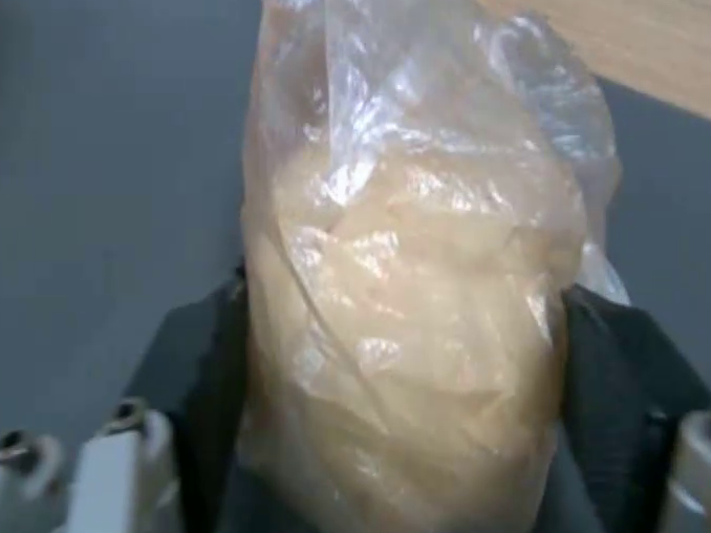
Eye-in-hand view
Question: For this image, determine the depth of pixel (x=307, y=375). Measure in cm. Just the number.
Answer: 9.7

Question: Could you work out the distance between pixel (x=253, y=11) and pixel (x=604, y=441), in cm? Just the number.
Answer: 18.0

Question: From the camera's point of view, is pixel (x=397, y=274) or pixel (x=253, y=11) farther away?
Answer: pixel (x=253, y=11)

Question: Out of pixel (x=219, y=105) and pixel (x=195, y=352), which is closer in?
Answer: pixel (x=195, y=352)

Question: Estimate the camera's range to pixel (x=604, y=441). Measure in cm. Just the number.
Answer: 8.9

